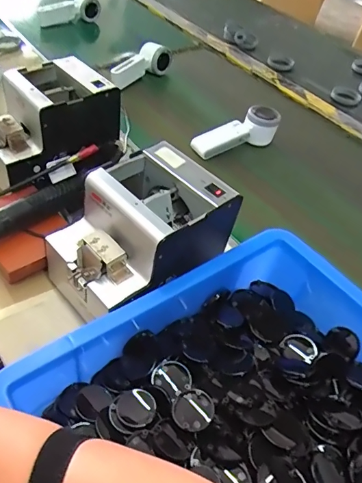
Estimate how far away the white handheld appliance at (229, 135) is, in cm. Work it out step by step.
Endpoints: (199, 156), (279, 113)
Real size ≈ 16.1 cm
Apparent size = √((279 - 199)² + (156 - 113)²) = 91 px
Focal length ≈ 420 px
Depth = focal length × real size / apparent size = 420 × 16.1 / 91 = 74.3 cm
